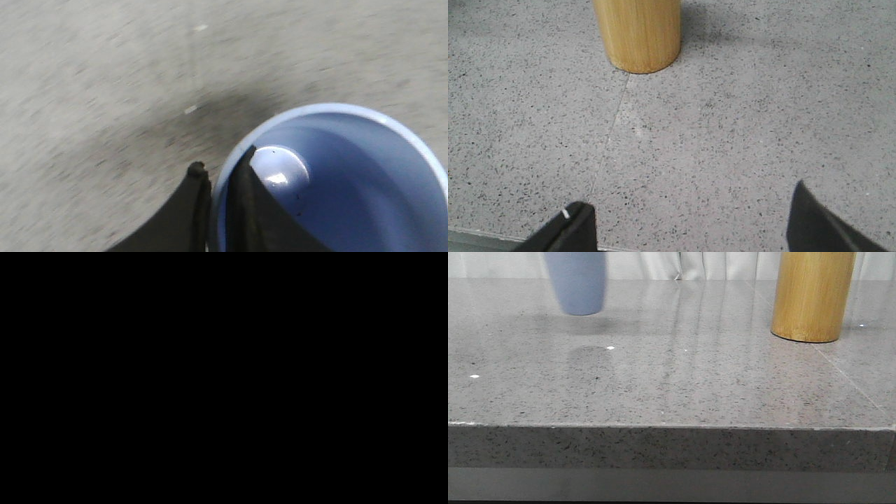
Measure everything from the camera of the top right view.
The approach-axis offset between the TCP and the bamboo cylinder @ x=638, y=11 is 22.1 cm.
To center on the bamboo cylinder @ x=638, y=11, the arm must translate left.
